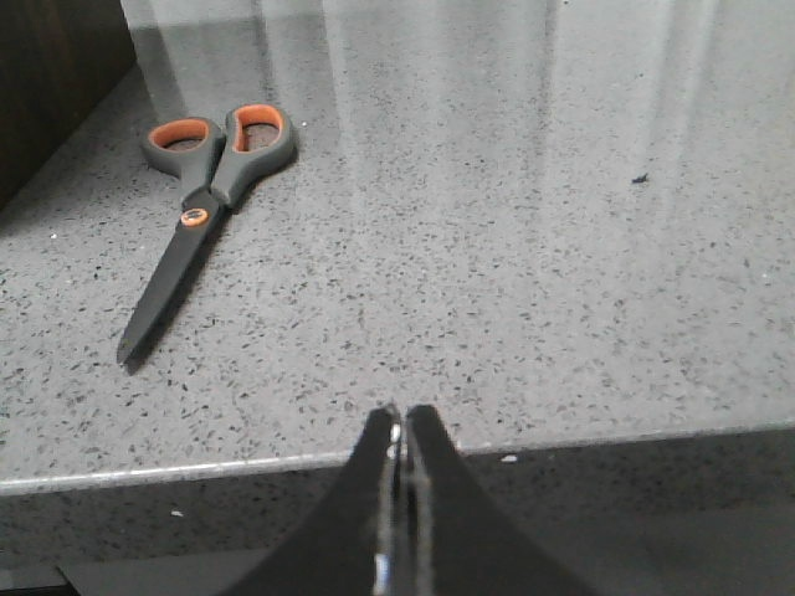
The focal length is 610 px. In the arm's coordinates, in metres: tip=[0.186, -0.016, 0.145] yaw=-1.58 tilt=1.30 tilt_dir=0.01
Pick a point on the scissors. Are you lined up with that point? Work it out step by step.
Scissors: at (216, 170)
Where the gripper would land if it went straight down: (420, 557)
Offset right in the image ≈ -0.087 m
Offset up in the image ≈ 0.190 m
Image right, in the arm's axes = (cos(yaw), sin(yaw)) = (cos(-1.58), sin(-1.58)) = (-0.009, -1.000)
Image up, in the arm's axes = (-sin(yaw), cos(yaw)) = (1.000, -0.009)
Move = offset right * image right + offset up * image up = -0.087 * (-0.009, -1.000) + 0.190 * (1.000, -0.009) = (0.191, 0.085) m
Goal = tip + move = (0.186, -0.016) + (0.191, 0.085) = (0.377, 0.069) m
Length of the move = sqrt(0.191^2 + 0.085^2) = 0.209 m
Lined up (within 0.02 m)? 0.209 >= 0.02, so no
